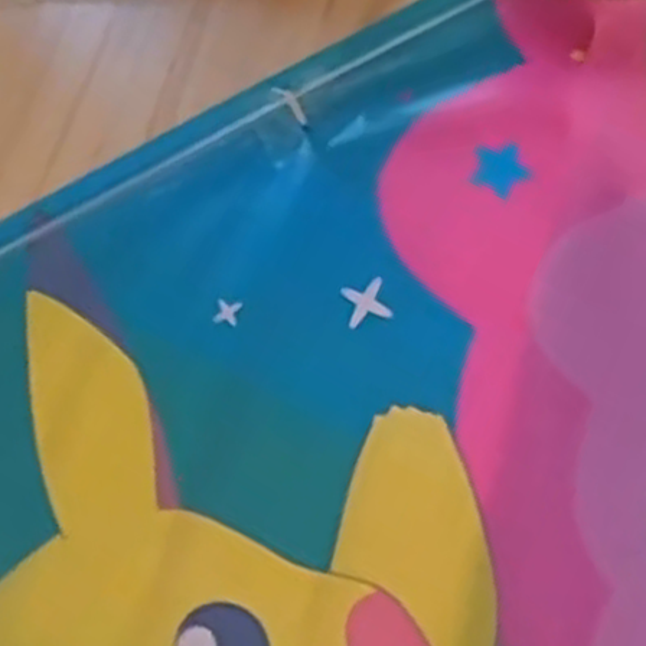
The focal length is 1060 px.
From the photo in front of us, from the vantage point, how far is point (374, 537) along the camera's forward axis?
43.7 centimetres

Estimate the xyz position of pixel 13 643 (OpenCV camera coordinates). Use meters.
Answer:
(-0.117, 0.121, 0.437)

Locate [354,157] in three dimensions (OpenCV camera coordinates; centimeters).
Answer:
(1.4, -7.5, 48.0)

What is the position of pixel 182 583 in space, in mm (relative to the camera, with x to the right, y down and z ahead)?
(-54, 101, 441)

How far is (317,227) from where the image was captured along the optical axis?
47.2 cm

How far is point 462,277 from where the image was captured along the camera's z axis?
456 millimetres

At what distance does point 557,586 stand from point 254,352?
156 mm

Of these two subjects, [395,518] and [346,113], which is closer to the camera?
[395,518]

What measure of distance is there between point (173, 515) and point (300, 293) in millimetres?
104

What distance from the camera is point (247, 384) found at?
0.46 metres

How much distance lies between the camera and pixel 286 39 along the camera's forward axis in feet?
1.69

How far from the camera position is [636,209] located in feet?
1.50

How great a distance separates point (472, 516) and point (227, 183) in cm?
17.9

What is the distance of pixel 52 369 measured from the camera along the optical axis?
472 mm

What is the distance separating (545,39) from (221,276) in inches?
7.23

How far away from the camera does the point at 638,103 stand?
0.47m

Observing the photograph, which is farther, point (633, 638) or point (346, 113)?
point (346, 113)

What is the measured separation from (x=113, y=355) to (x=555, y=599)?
0.21 metres

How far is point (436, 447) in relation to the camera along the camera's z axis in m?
0.44

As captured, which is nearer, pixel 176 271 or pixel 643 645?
pixel 643 645

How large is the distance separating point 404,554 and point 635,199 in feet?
0.59
